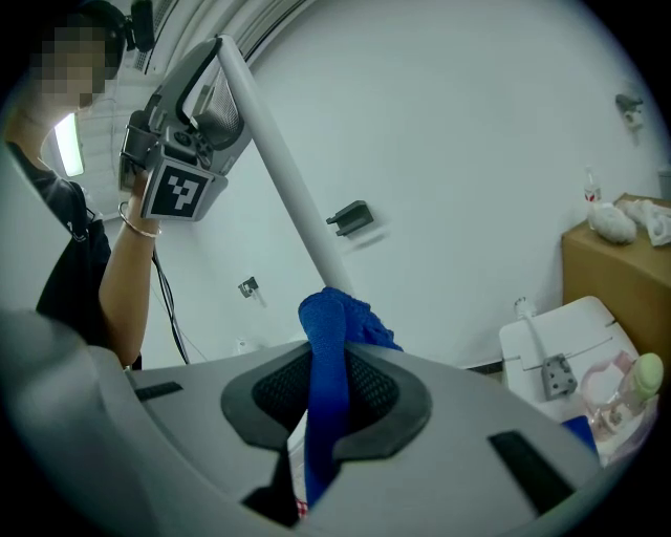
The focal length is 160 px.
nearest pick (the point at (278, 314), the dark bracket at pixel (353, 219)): The dark bracket at pixel (353, 219)
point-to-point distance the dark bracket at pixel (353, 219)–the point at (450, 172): 42.9 cm
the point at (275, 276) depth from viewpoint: 115.4 cm
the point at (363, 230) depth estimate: 71.2 cm
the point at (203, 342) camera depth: 167.4 cm
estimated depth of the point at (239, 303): 169.2 cm
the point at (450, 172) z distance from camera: 45.8 cm
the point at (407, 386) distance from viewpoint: 5.3 cm
